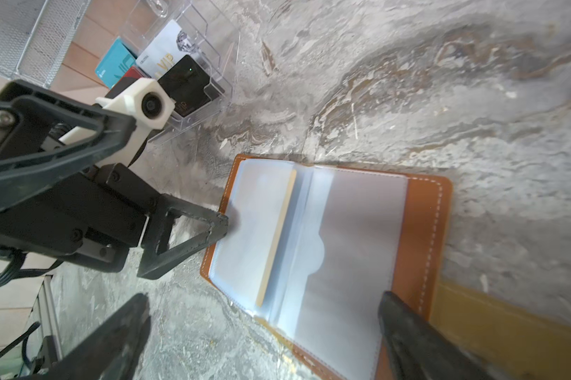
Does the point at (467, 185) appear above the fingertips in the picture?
Yes
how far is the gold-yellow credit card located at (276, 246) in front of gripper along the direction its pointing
About 2 in
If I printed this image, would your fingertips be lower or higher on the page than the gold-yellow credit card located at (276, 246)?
Lower
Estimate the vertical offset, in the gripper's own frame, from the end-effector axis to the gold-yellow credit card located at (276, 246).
Down 1 in
